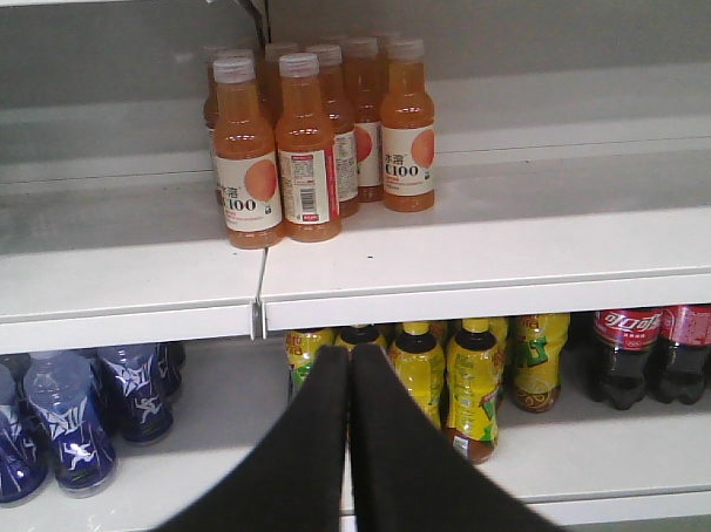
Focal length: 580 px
Estimate the distance from the camera to pixel (254, 445).
79.0 cm.
What's the depth of pixel (415, 447) in this frame?
8.0 cm.
Please tell me whether pixel (266, 183) or pixel (557, 341) is farther from the camera.
Pixel (557, 341).
Give the depth of pixel (674, 9) relative to the camera.
76.3 cm.
